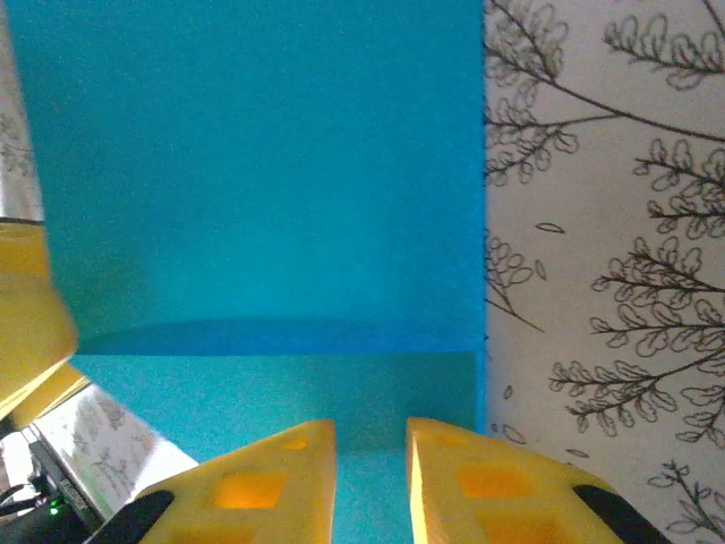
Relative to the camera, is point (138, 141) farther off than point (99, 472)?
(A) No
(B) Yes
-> (A)
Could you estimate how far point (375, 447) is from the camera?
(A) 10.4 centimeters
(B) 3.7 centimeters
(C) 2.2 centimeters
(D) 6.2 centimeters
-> (A)
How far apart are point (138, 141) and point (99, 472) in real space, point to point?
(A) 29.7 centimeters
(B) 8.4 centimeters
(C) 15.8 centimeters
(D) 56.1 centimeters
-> (A)
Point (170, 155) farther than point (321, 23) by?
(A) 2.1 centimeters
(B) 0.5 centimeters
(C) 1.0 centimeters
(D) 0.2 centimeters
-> (A)
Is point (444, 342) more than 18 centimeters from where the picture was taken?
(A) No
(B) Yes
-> (A)
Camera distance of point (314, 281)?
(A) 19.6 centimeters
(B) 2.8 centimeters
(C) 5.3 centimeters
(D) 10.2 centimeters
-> (D)
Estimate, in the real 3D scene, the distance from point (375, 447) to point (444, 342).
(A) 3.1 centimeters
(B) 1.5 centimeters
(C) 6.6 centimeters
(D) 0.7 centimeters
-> (A)
